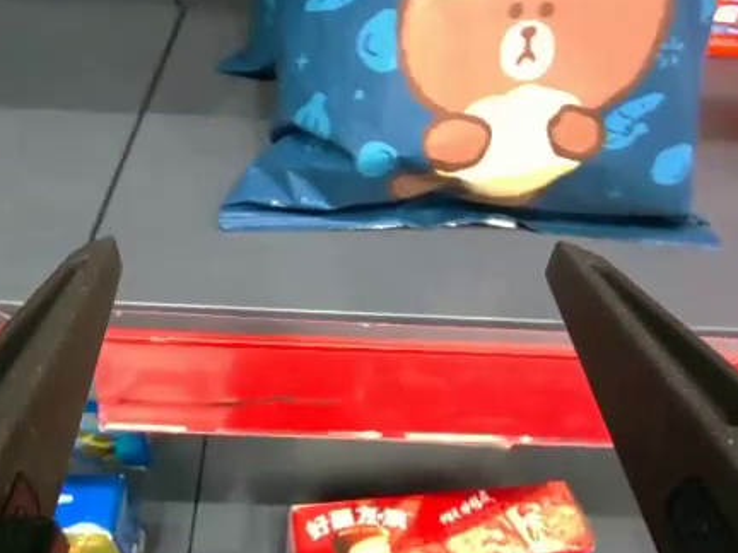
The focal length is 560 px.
The bear-print bag at (x=504, y=104) lies at roughly eight inches from the camera.
From the camera's viewpoint, the closer of the point at (x=456, y=118) and the point at (x=219, y=528) is the point at (x=456, y=118).
A string stretched from the bear-print bag at (x=504, y=104) to the point at (x=590, y=545) would measure sixteen inches.
The distance from the camera to the point at (x=590, y=545) is eighteen inches.
As the crow flies, the point at (x=381, y=352) to the point at (x=456, y=118) is three inches.
The depth of the point at (x=497, y=381) is eight inches.
The depth of the point at (x=381, y=352) is eight inches.
